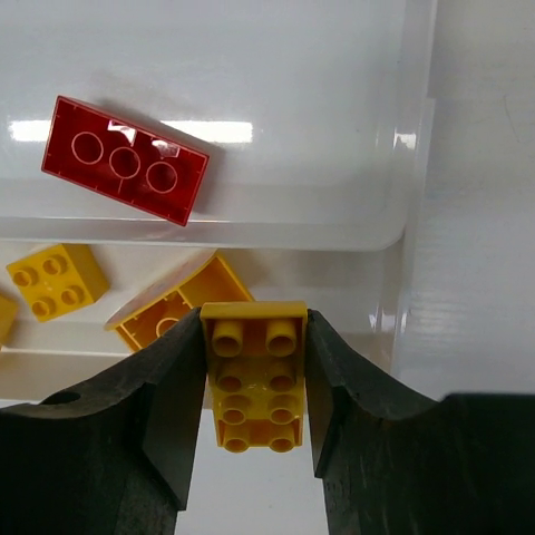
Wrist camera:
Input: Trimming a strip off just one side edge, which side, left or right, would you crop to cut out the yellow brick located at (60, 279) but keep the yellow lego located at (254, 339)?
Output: left
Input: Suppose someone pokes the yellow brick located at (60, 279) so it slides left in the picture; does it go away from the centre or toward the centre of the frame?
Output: away from the centre
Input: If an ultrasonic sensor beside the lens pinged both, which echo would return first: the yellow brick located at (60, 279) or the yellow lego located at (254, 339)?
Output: the yellow lego
